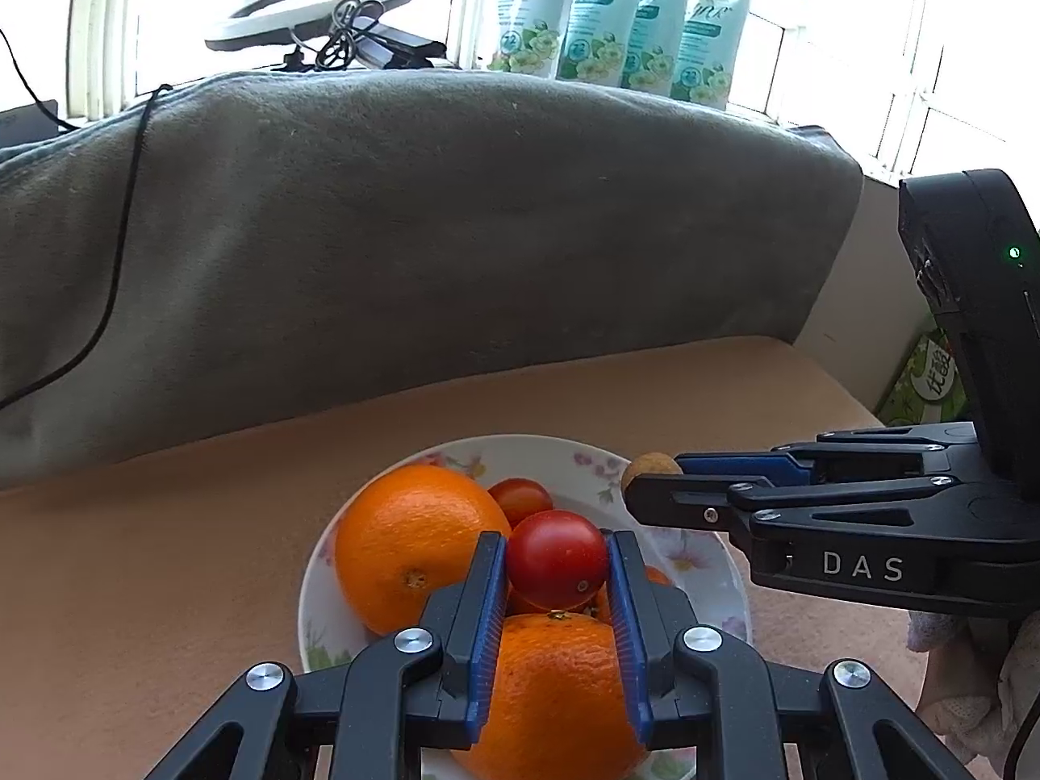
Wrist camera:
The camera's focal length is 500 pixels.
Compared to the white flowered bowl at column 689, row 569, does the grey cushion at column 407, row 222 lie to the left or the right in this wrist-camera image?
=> left
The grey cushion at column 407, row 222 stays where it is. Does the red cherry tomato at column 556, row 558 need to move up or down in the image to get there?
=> up
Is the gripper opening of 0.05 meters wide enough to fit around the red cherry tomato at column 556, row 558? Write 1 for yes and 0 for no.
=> 1
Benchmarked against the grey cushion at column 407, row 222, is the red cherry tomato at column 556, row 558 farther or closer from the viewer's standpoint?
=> closer
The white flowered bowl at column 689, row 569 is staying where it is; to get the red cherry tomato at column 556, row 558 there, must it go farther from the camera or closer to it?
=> farther
